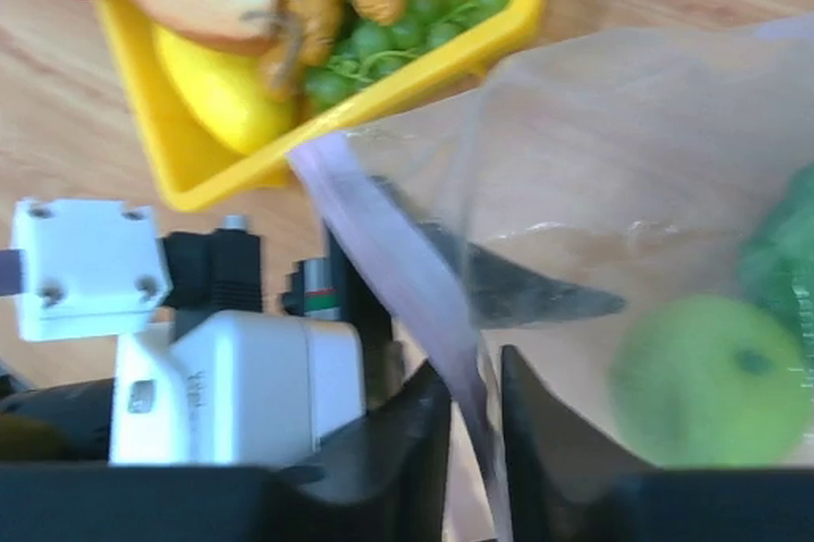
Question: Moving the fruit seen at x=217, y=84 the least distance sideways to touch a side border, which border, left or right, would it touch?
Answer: Left.

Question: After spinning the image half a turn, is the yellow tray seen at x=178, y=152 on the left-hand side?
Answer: No.

